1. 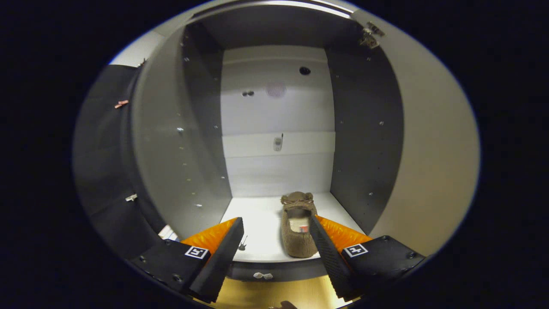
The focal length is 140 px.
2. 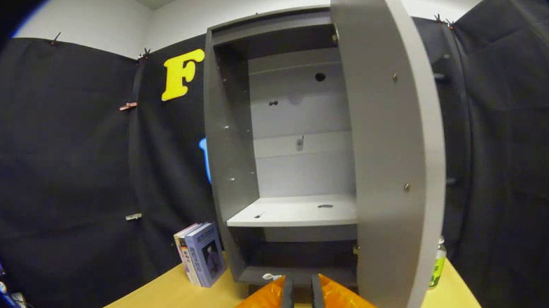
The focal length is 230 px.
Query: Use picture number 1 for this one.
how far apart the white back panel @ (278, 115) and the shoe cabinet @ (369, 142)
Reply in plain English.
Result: The shoe cabinet @ (369, 142) lies at a distance from the white back panel @ (278, 115) of about 258 mm.
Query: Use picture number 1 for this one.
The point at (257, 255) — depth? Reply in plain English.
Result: From the lens, the point at (257, 255) is about 208 mm away.
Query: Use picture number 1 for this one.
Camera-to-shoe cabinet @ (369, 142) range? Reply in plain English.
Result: From where the picture was taken, the shoe cabinet @ (369, 142) is about 244 mm away.
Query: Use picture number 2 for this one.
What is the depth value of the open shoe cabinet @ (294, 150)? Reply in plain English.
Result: The open shoe cabinet @ (294, 150) lies at roughly 794 mm from the camera.
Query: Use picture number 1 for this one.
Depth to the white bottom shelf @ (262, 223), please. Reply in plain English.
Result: The white bottom shelf @ (262, 223) lies at roughly 311 mm from the camera.
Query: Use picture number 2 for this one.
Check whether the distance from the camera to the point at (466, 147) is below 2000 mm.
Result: Yes.
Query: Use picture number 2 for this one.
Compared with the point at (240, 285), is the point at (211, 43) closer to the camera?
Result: Yes.
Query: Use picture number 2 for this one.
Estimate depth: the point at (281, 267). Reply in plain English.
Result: Along the camera's viewing axis, the point at (281, 267) is 587 mm out.
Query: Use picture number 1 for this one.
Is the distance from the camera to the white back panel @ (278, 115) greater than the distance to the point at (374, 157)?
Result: Yes.
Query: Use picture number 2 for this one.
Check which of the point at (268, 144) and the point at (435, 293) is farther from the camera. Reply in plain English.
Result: Comparing the point at (435, 293) and the point at (268, 144), the more distant object is the point at (268, 144).
